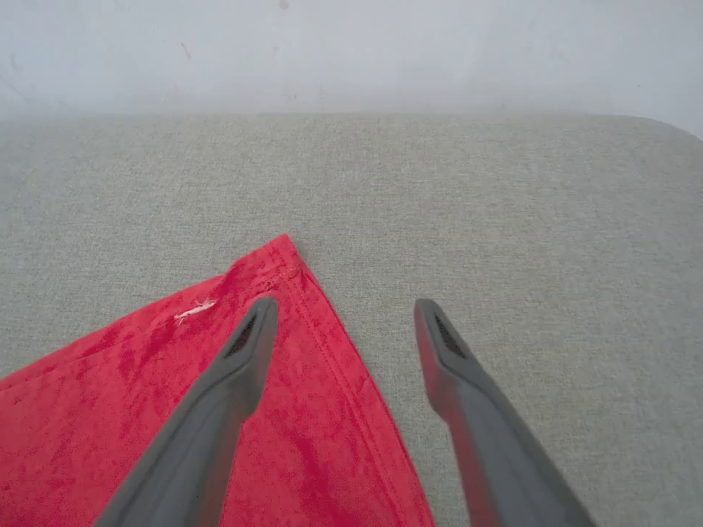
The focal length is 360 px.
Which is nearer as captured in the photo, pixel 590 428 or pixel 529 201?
pixel 590 428

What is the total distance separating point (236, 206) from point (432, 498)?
9.25 inches

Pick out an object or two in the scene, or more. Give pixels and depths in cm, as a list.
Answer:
- white wall (348, 51): 41.5 cm

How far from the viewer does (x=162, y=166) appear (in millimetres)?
309

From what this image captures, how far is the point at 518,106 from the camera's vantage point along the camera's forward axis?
469 millimetres

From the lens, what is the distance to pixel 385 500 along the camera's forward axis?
0.18m

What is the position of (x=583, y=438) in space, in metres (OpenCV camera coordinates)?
(0.131, 0.099, 0.202)

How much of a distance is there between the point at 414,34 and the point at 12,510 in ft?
1.67

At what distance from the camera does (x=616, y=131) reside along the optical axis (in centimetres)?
35.3

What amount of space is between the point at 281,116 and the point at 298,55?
0.12 meters

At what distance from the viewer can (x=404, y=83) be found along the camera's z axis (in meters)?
0.45

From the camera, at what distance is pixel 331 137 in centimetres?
33.2

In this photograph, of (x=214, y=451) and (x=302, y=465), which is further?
(x=302, y=465)

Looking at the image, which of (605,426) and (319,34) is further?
(319,34)

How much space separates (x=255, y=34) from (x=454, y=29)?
0.728ft

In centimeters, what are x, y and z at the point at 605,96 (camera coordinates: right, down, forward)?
(32.5, -21.3, 45.2)

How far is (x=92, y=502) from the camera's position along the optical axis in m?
0.18

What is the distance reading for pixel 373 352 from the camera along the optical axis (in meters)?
0.22
